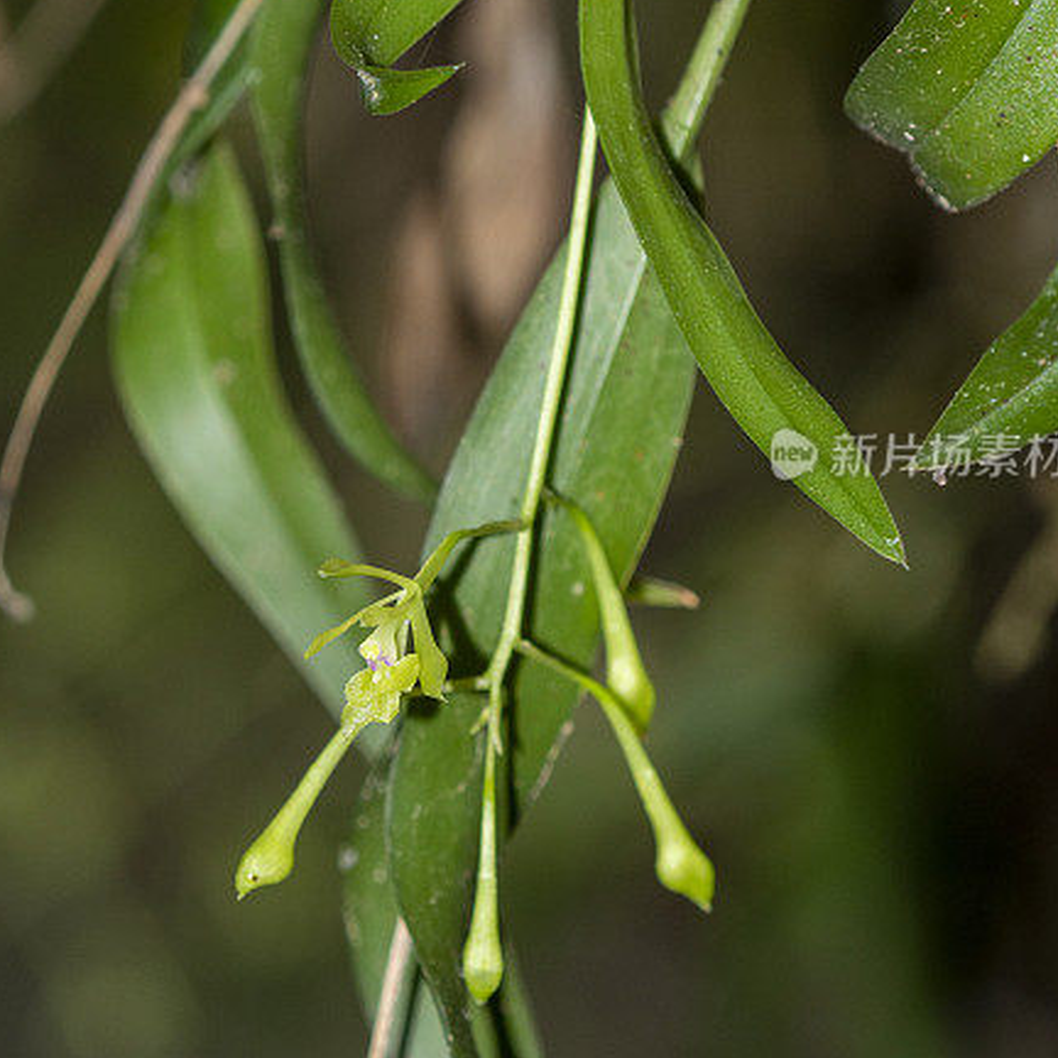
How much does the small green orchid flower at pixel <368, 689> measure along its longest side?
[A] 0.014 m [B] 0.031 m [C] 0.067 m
B
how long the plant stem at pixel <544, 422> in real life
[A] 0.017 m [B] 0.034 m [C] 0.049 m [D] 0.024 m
C
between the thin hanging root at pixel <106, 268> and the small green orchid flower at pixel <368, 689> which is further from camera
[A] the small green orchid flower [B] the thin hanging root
B
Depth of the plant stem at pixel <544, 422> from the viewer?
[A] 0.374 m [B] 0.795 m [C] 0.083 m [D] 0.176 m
D
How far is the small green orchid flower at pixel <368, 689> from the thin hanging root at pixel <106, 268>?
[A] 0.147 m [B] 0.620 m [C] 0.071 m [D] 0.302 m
C
